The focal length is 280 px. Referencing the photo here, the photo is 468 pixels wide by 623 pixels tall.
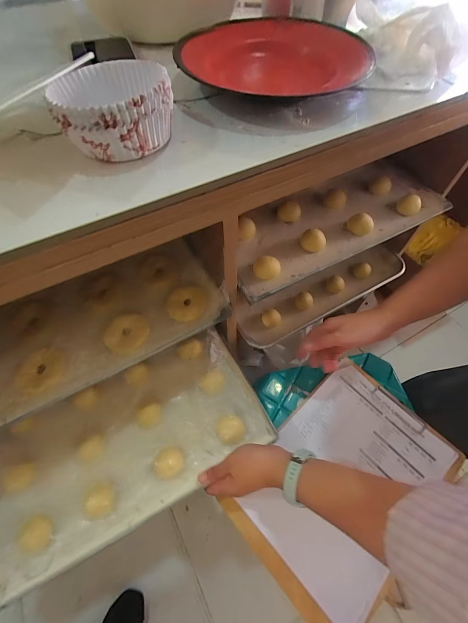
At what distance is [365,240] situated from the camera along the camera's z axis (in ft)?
1.517

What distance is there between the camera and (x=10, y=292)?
22.6cm

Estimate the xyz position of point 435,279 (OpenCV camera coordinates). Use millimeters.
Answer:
(250, -39, 347)

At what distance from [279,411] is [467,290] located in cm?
32.6

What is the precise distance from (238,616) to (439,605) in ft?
2.420

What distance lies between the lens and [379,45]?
0.339 meters

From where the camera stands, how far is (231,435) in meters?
0.406

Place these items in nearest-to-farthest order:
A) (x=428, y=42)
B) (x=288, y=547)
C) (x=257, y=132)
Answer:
(x=257, y=132)
(x=428, y=42)
(x=288, y=547)

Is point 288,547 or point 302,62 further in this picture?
point 288,547

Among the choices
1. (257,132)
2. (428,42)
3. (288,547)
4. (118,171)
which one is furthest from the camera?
(288,547)

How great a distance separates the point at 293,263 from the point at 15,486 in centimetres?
51.6

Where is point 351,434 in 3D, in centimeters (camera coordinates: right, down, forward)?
(19.6, 20.5, 46.6)

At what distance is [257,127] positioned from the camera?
11.06 inches

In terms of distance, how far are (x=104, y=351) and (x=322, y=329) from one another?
30.5 cm

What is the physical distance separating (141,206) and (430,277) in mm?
346

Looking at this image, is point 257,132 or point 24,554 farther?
point 24,554

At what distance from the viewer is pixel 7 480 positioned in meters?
0.395

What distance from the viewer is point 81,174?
24.6cm

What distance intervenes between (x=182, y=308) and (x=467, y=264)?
1.186 ft

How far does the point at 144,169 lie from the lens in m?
0.250

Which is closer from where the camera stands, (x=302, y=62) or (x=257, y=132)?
(x=257, y=132)

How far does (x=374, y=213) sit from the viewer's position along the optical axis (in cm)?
50.8

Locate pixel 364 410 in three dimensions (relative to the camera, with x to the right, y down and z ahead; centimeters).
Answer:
(22.7, 17.2, 48.6)
